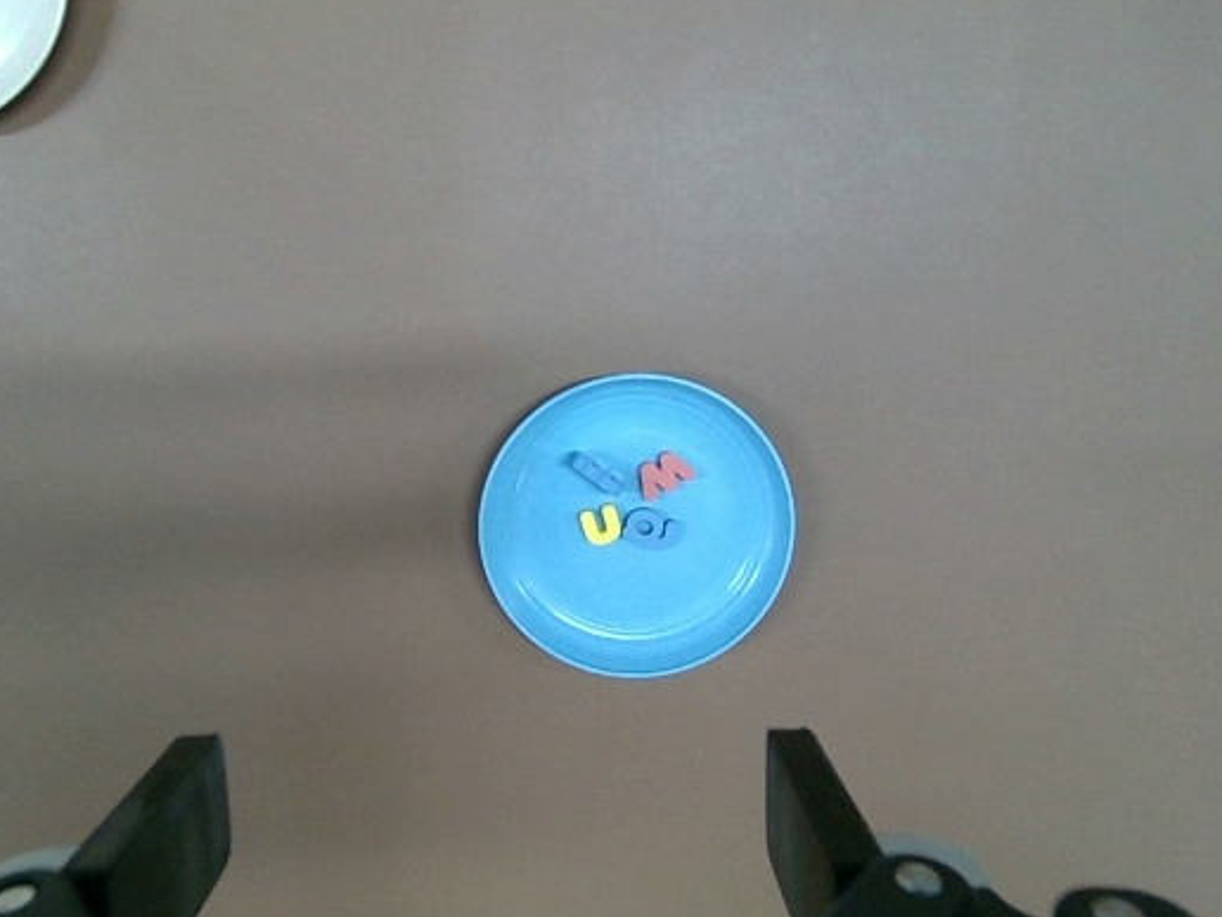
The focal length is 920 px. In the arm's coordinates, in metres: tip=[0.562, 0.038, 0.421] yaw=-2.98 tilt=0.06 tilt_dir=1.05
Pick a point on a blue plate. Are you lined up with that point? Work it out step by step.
Blue plate: pixel (645, 586)
Spot straight below the gripper: (560, 401)
Gap right in the image ≈ 0.052 m
Gap up in the image ≈ -0.126 m
Image right, in the arm's axes = (cos(yaw), sin(yaw)) = (cos(-2.98), sin(-2.98)) = (-0.987, -0.161)
Image up, in the arm's axes = (-sin(yaw), cos(yaw)) = (0.161, -0.987)
Move = gap right * image right + gap up * image up = 0.052 * (-0.987, -0.161) + (-0.126) * (0.161, -0.987) = (-0.072, 0.116) m
Goal = tip + move = (0.562, 0.038) + (-0.072, 0.116) = (0.490, 0.154) m
Distance to move = sqrt((-0.072)^2 + 0.116^2) = 0.137 m
Lined up (within 0.02 m)? 0.137 >= 0.02, so no
